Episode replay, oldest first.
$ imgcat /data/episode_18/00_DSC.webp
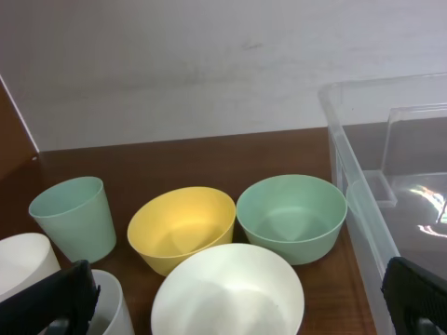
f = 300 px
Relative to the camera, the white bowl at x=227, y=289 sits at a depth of 28.6 centimeters.
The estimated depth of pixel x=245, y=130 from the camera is 62.8 centimeters.
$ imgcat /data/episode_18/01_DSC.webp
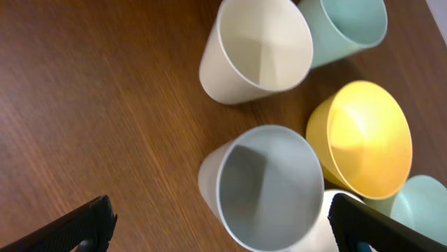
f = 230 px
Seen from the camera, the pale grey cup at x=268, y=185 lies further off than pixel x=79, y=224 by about 12.2 centimeters.
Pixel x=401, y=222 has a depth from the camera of 28.8 centimeters.
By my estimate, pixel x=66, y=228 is 6.8 centimeters from the camera.
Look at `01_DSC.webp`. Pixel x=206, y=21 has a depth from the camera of 23.6 centimeters.
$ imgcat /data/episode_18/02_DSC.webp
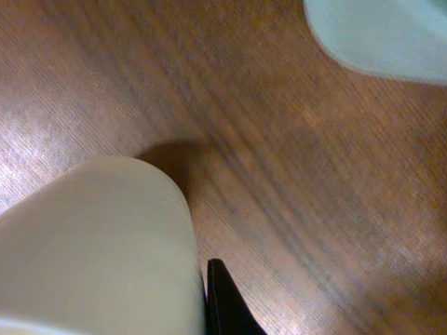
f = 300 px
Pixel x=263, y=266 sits 13.2 centimeters from the camera.
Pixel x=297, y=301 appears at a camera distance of 13.3 centimeters.
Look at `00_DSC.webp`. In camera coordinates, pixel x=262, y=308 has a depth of 26.8 centimeters.
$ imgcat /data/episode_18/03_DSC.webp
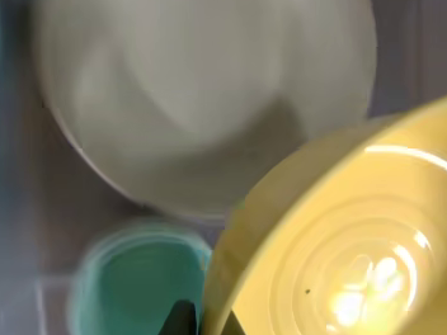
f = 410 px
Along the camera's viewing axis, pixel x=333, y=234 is 12.9 centimeters out.
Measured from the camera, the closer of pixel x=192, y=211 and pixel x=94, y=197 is pixel x=192, y=211.
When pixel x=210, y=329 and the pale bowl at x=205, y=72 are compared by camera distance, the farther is the pale bowl at x=205, y=72.
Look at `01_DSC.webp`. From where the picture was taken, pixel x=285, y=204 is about 17.0 centimeters away.
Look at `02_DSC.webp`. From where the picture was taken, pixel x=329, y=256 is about 12.7 centimeters away.
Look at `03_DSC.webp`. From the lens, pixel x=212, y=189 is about 25.6 centimeters away.
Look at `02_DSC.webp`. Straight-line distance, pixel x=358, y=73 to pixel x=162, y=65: 7.5 centimeters.
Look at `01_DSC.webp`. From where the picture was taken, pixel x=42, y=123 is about 17.2 centimeters away.
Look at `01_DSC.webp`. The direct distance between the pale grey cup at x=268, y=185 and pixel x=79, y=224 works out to 15.0 centimeters.
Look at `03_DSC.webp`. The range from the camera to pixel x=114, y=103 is 26.8 centimeters.
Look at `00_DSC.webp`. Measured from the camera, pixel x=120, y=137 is 68.3 centimeters away.
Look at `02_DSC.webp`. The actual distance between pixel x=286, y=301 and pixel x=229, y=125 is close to 8.1 centimeters.
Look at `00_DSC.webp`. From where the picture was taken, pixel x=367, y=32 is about 50.7 centimeters away.
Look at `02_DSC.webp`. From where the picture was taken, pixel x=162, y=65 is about 12.2 centimeters away.
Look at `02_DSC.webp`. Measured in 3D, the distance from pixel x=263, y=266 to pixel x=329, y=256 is 2.8 centimeters.
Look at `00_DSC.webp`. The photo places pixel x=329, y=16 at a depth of 50.5 centimeters.
